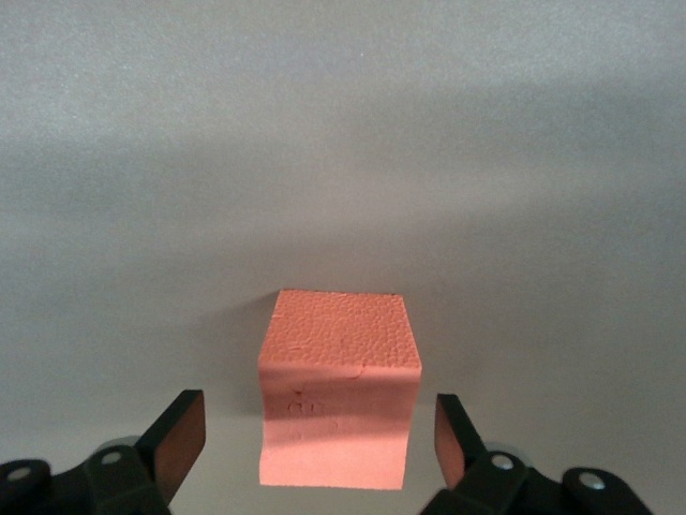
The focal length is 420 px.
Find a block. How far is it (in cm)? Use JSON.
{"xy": [339, 365], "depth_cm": 14.7}
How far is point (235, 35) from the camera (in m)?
0.159
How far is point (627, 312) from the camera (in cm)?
20.3
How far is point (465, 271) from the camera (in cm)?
19.5
